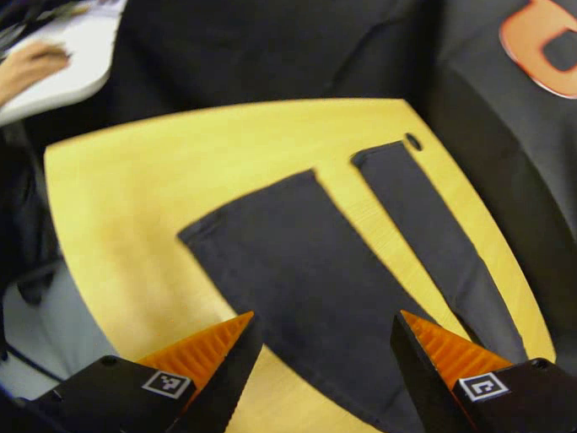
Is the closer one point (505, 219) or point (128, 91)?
point (505, 219)

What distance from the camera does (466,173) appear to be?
553 millimetres

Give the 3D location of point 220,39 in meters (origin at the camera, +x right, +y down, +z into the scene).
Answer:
(-0.195, -0.496, 0.526)

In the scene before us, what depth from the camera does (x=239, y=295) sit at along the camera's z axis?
218 millimetres

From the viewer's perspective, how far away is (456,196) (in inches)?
18.59

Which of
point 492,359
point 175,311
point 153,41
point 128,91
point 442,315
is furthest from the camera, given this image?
point 128,91

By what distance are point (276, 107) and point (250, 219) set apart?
0.209 meters

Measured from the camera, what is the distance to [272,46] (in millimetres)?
569

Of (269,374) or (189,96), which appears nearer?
(269,374)

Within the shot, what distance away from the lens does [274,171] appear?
30.1 centimetres

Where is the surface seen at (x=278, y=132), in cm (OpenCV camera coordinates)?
(-1.6, -12.4, 33.8)

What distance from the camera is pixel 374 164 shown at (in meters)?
0.375

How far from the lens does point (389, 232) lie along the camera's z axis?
326 millimetres

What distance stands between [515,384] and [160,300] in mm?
223

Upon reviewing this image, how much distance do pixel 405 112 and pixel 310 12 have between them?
1.246ft

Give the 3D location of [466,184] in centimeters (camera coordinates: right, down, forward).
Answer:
(41.7, -8.7, 53.2)

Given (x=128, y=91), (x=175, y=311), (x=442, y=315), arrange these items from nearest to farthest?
(x=175, y=311) < (x=442, y=315) < (x=128, y=91)

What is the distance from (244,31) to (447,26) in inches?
19.52

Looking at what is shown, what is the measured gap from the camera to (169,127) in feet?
0.882

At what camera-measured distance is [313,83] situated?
69.7 cm

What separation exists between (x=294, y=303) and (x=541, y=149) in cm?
61.9

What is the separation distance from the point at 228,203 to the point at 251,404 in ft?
0.685
